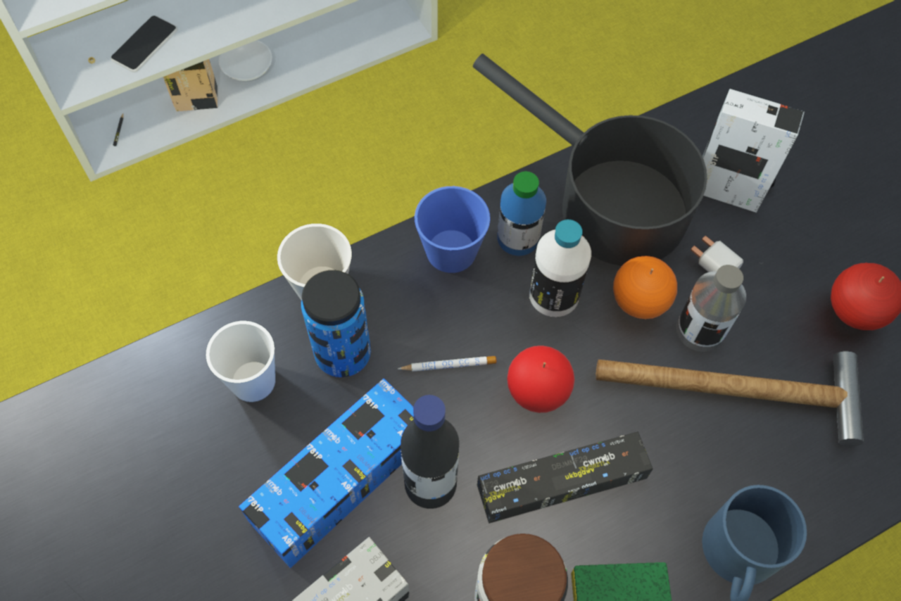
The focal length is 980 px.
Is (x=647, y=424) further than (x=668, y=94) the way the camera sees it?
No

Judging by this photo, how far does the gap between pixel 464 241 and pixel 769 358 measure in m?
0.404

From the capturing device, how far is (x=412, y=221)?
1277 mm

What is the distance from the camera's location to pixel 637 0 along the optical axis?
8.265ft

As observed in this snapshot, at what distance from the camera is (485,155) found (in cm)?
228.8

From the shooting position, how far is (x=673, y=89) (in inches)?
93.95

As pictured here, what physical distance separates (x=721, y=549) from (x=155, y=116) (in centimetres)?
175.8

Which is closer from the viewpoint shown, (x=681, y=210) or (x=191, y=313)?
(x=681, y=210)

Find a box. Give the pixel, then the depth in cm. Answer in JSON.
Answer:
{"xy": [331, 474], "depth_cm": 104.8}

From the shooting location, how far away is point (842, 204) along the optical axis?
1.297 meters

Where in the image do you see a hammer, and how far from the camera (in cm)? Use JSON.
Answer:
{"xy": [757, 388], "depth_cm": 114.8}

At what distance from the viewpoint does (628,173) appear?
4.302 ft

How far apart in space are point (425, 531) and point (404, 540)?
2.5 cm

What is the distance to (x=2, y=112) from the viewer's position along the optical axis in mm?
2328

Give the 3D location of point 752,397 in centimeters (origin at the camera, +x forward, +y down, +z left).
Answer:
(115.9, 11.6, -35.9)

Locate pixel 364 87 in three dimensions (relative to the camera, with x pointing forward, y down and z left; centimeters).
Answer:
(237.7, -51.8, 20.8)

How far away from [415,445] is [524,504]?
0.176m

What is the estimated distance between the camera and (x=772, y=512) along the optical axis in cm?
106.8
